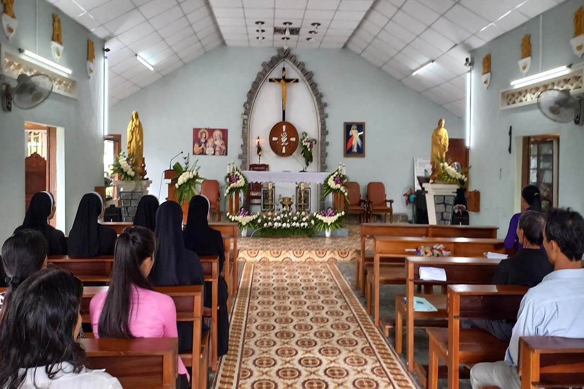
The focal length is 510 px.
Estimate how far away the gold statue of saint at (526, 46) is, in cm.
701.6
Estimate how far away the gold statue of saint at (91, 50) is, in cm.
779.3
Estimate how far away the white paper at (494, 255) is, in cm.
416.4
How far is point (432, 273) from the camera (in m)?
3.605
